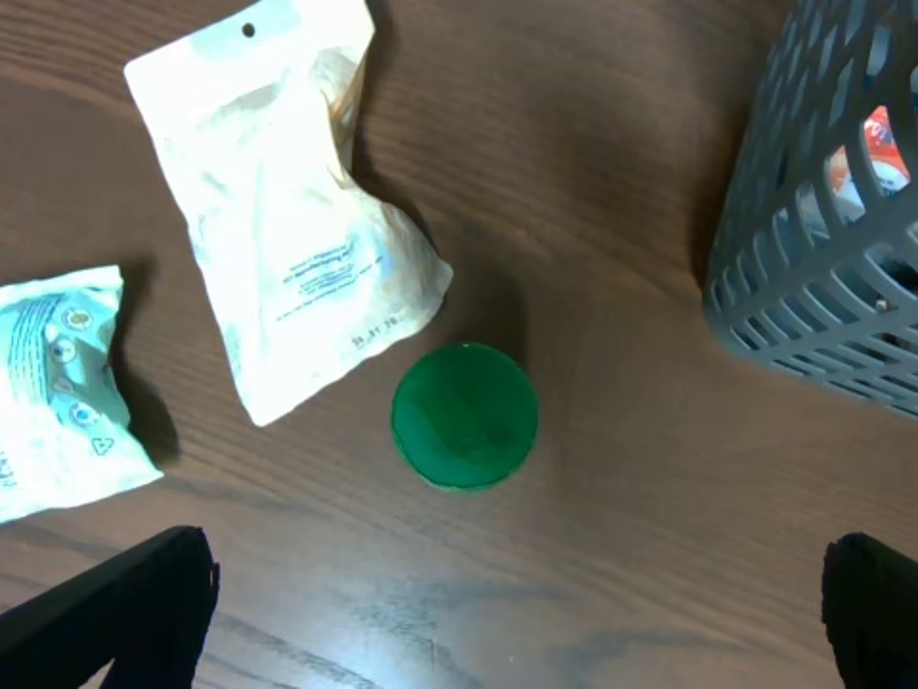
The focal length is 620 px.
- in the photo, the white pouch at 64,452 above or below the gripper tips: above
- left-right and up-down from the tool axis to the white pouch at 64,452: 21.7 cm to the left; 10.3 cm down
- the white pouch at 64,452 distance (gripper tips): 29.4 cm
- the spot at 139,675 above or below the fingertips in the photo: below
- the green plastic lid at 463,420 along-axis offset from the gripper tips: 16.0 cm
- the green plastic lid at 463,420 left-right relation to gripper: left
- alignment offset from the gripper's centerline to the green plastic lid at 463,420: 2.4 cm to the left; 7.7 cm down
